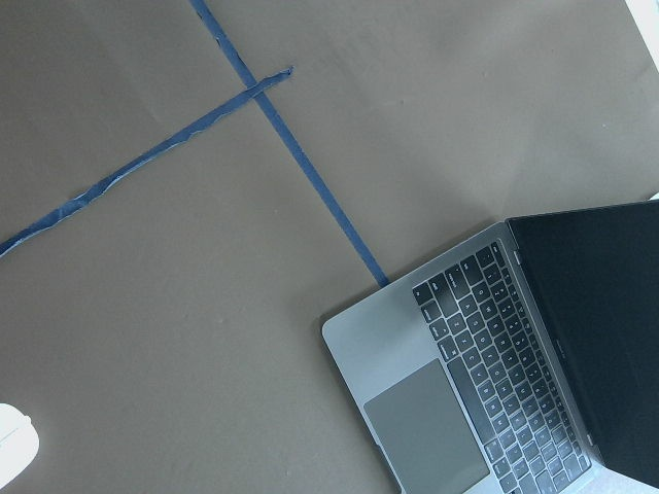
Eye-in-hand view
> Looking at this photo, what's the depth of the spot at pixel (169,116)? Reply in plain English.
The spot at pixel (169,116) sits about 0.38 meters away.
> I'd like the distance from the camera to the spot at pixel (330,64). Reply in plain English.
About 0.42 meters.
> Can you tell how far the spot at pixel (58,19) is from the camera? Reply in plain English.
Around 0.35 meters.
